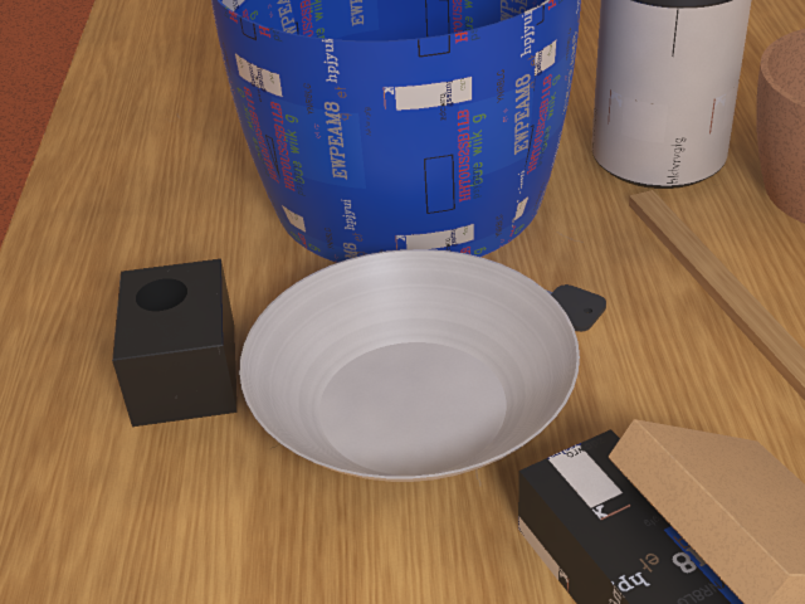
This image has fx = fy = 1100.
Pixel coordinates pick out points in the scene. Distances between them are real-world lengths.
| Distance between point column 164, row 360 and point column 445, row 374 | 121 mm |
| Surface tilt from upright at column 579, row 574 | 0° |
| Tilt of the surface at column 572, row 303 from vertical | 90° |
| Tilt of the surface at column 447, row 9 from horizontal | 84° |
